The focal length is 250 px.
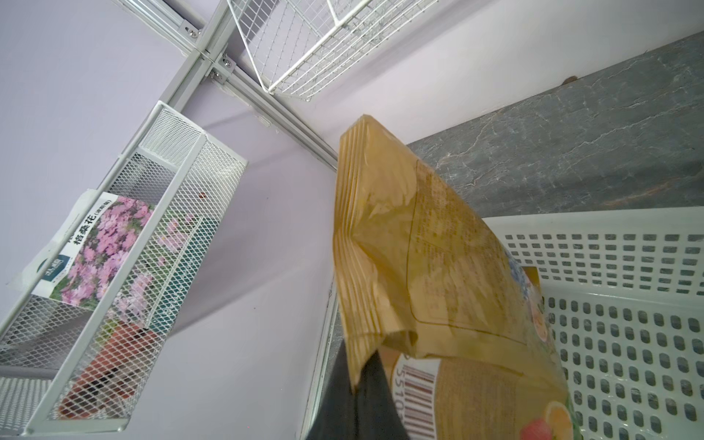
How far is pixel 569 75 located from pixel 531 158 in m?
0.127

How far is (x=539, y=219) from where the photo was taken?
0.738 feet

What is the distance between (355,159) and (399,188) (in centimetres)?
2.5

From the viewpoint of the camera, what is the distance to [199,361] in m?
0.383

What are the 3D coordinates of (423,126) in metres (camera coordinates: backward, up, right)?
(-0.502, 0.168, 0.144)

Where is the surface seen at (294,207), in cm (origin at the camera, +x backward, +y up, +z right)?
(-54.7, 1.6, -13.0)

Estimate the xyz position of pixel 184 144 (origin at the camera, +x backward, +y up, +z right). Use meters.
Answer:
(-0.312, 0.084, -0.213)

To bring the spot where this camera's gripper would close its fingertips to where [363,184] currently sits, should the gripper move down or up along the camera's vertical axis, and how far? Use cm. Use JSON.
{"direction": "up", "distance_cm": 6.2}

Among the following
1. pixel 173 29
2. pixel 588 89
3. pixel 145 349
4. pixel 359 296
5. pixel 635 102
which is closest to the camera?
pixel 359 296

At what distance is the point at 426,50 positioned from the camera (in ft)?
1.240

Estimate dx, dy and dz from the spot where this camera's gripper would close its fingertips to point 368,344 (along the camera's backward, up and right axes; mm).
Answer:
(20, 14, 4)

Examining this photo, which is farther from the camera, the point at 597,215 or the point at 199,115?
the point at 199,115

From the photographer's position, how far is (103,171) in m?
0.339

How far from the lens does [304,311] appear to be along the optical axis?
52.4 centimetres

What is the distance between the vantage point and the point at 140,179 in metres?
0.340

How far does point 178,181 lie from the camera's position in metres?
0.257

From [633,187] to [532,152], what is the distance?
11.1 centimetres

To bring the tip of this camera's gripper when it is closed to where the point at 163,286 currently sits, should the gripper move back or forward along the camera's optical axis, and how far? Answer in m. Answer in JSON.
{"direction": "forward", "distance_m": 0.154}

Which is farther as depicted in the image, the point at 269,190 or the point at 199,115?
the point at 269,190

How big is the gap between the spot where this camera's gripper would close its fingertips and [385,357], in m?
0.016

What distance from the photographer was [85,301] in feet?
0.778

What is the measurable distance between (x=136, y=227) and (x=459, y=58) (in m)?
0.476

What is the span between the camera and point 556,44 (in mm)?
330

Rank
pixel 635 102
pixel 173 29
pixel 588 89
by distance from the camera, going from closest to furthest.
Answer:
pixel 635 102
pixel 588 89
pixel 173 29

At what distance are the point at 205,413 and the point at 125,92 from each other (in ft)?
1.542

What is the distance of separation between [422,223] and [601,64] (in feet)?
1.372

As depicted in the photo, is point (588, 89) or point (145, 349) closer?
point (145, 349)
